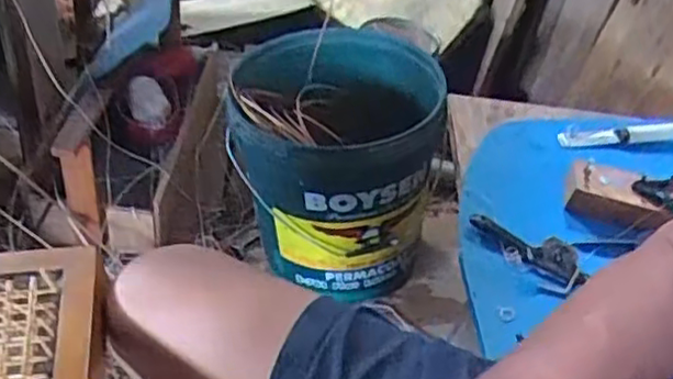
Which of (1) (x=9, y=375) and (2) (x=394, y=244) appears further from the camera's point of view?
(2) (x=394, y=244)

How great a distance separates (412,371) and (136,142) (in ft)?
3.535

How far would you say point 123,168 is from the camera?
130.2 cm

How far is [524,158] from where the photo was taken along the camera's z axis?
2.959 feet

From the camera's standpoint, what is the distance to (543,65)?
1.448 metres

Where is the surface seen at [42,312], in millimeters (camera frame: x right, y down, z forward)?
(-210, 89, 516)

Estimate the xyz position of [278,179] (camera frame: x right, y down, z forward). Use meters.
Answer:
(-0.076, -0.012, 0.958)

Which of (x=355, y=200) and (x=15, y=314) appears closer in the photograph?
(x=15, y=314)

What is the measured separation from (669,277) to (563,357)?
3.13 inches

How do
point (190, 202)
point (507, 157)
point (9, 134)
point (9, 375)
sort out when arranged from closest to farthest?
point (9, 375) < point (507, 157) < point (190, 202) < point (9, 134)

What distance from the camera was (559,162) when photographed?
36.51 inches

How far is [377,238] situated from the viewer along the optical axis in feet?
3.345

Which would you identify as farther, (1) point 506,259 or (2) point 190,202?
(2) point 190,202

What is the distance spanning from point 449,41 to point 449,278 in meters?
0.592

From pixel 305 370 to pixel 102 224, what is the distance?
800 mm

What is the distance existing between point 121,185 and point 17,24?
1.205 feet

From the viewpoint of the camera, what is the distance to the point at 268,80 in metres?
1.119

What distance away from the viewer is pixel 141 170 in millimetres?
1277

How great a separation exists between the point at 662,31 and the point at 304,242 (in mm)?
668

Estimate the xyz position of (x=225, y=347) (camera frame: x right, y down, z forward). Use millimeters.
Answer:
(-80, 114, 515)

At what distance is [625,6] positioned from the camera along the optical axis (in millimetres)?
1232

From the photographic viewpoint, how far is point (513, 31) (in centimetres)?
146.6

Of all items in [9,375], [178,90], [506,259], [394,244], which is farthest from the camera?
[178,90]
